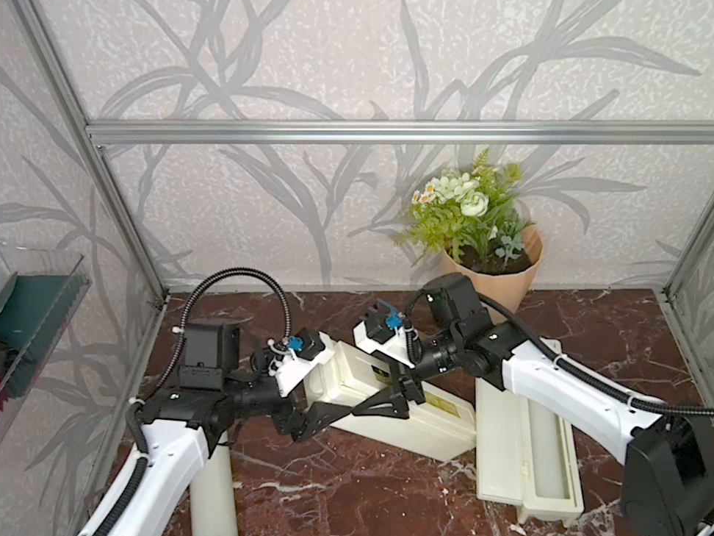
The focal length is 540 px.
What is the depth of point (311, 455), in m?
0.97
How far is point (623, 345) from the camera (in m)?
1.14
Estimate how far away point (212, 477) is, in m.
0.89
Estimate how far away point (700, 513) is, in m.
0.52
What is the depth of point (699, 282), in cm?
118.1
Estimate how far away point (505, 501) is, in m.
0.83
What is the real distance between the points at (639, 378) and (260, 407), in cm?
76.7
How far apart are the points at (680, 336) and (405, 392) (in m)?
0.76
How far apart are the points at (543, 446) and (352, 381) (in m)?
0.38
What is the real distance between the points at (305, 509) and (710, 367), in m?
0.89
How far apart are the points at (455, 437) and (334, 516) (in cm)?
24.2
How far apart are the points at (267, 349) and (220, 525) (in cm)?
35.3
